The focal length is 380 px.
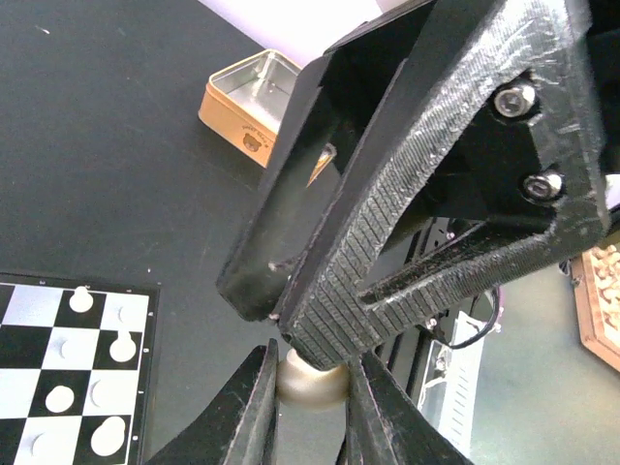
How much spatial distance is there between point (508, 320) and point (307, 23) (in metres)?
0.610

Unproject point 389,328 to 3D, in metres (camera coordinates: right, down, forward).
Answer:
(0.016, 0.019, 0.079)

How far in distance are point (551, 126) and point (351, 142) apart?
58 millimetres

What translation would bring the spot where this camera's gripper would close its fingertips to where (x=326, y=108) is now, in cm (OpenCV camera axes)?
(0.4, -6.9, 1.3)

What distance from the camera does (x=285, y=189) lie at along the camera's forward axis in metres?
0.100

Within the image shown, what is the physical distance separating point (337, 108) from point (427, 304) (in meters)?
0.063

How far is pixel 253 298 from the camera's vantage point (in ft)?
0.313

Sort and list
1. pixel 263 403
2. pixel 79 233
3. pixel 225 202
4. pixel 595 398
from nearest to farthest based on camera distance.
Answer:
pixel 263 403
pixel 79 233
pixel 225 202
pixel 595 398

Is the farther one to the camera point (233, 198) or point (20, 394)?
point (233, 198)

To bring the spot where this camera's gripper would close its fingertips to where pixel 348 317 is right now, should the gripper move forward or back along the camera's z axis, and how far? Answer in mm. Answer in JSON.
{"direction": "back", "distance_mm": 22}

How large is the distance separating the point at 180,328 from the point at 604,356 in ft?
2.115

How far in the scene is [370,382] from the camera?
7.0 cm

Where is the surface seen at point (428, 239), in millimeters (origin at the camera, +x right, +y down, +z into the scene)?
(177, 7, 574)

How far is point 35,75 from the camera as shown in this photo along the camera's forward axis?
1.419 ft

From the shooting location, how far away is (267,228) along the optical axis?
0.097 meters

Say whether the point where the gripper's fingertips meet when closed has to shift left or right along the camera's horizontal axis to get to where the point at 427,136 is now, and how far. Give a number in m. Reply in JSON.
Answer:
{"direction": "right", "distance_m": 0.020}

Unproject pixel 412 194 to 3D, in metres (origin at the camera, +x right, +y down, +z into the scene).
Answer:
(0.019, -0.008, 0.071)

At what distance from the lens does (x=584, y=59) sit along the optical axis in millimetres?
78

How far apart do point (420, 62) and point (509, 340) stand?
55.5 cm

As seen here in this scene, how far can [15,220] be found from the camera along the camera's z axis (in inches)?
12.99

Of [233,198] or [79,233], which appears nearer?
[79,233]

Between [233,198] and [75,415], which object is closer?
[75,415]

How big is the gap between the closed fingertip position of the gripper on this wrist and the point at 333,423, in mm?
295

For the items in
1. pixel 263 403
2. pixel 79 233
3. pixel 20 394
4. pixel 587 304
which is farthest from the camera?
pixel 587 304

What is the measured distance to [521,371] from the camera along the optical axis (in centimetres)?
50.5

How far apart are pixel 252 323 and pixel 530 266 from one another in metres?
0.319

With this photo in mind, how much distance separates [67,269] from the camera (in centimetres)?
32.6
